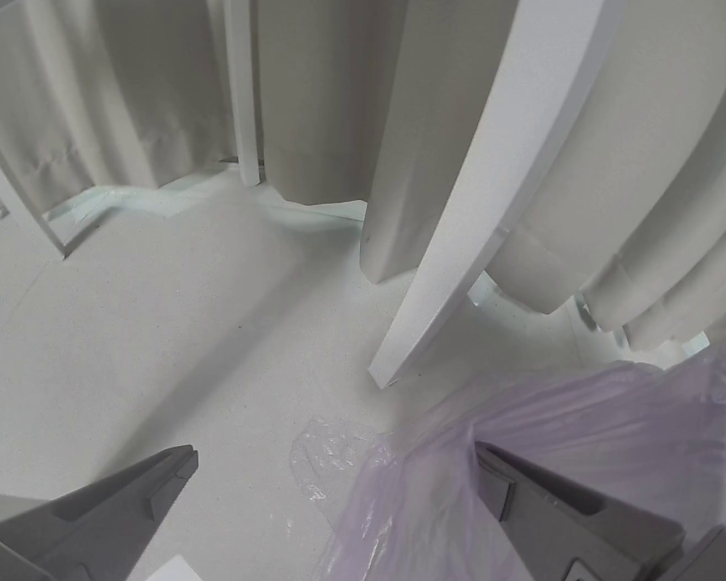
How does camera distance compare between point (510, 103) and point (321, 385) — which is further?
point (321, 385)

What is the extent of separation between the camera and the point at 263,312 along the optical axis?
303 millimetres

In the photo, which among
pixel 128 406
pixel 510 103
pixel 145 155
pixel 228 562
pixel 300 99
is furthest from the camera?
pixel 145 155

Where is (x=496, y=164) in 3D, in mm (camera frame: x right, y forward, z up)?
(50, 99, 46)

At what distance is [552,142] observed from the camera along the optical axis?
0.292ft

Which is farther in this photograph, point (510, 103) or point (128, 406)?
point (128, 406)

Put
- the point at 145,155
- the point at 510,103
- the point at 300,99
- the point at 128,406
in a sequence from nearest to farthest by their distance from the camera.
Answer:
the point at 510,103 < the point at 128,406 < the point at 300,99 < the point at 145,155

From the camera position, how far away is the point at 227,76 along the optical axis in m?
0.319

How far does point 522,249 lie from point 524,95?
270mm

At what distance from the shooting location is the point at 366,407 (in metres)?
0.262

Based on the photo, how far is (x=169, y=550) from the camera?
0.489ft

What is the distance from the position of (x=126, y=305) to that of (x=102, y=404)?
0.408ft

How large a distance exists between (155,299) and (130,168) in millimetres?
237

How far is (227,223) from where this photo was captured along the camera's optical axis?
14.85 inches

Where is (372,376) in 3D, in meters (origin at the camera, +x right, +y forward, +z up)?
(0.010, 0.279, -0.085)

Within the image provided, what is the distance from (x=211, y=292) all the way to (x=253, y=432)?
170mm

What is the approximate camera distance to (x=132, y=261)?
0.312 metres

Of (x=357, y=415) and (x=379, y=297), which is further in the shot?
(x=379, y=297)

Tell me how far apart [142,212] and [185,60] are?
0.238 metres

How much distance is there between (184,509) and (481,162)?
0.315 meters

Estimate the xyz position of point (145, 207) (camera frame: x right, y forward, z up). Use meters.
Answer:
(-0.345, 0.375, 0.141)

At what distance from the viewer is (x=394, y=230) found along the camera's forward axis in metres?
0.278

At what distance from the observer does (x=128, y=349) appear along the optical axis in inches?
9.62
